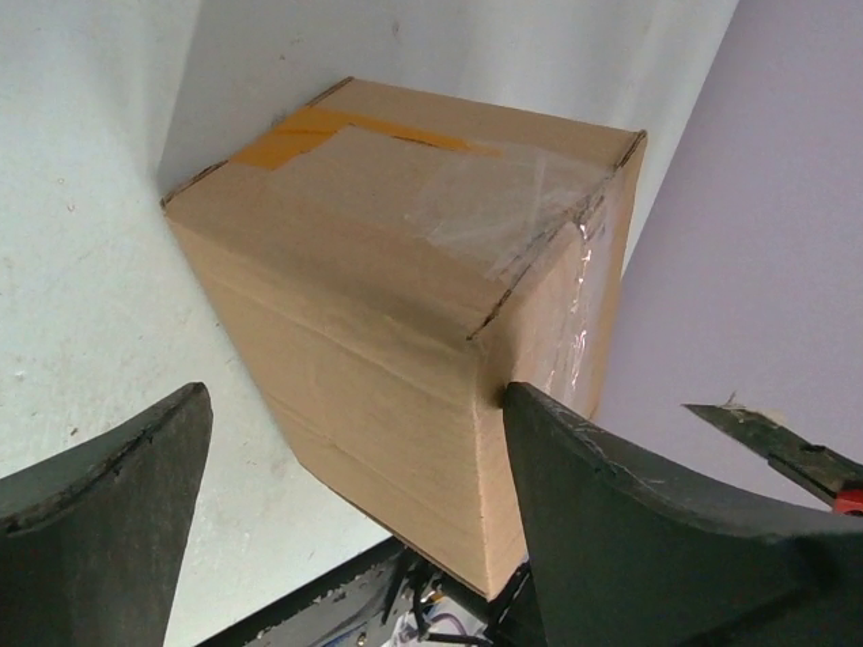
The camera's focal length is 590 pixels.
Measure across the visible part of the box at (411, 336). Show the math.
True size ≈ 14.7 cm
Endpoints: (207, 299), (603, 372)
Apparent size = √((603 - 207)² + (372 - 299)²) = 403 px
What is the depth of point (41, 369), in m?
0.18
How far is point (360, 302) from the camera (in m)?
0.14
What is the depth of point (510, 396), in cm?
14.1
